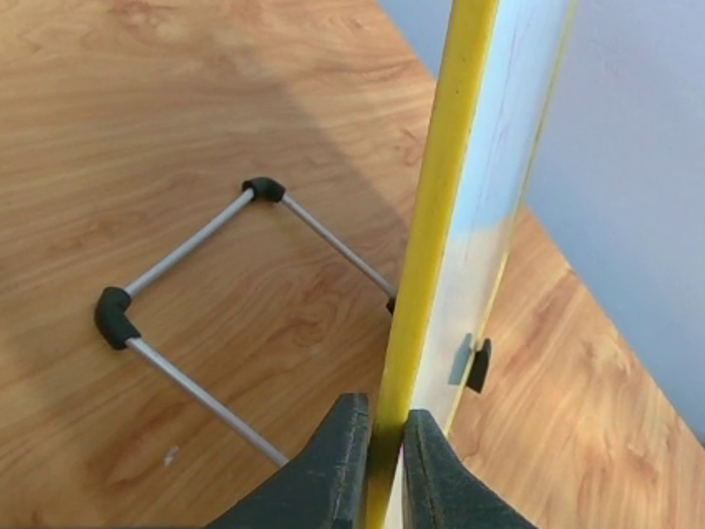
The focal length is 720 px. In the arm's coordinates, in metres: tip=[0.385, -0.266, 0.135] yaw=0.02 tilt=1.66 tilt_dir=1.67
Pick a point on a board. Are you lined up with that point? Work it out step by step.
Board: at (447, 264)
Going straight down, the gripper lands at: (385, 418)
Error right in the image ≈ -0.018 m (measured in the arm's xy plane; from this camera angle, the point appears right of the landing spot)
Error up in the image ≈ 0.004 m
Image right, in the arm's axes = (cos(yaw), sin(yaw)) = (cos(0.02), sin(0.02)) = (1.000, 0.020)
Image up, in the arm's axes = (-sin(yaw), cos(yaw)) = (-0.020, 1.000)
Move = error right × image right + error up × image up = -0.018 × (1.000, 0.020) + 0.004 × (-0.020, 1.000) = (-0.018, 0.004) m
New position = tip + move = (0.385, -0.266) + (-0.018, 0.004) = (0.367, -0.262) m
Length of the move = √((-0.018)² + 0.004²) = 0.018 m
Lined up (within 0.02 m)? 0.018 < 0.02, so yes
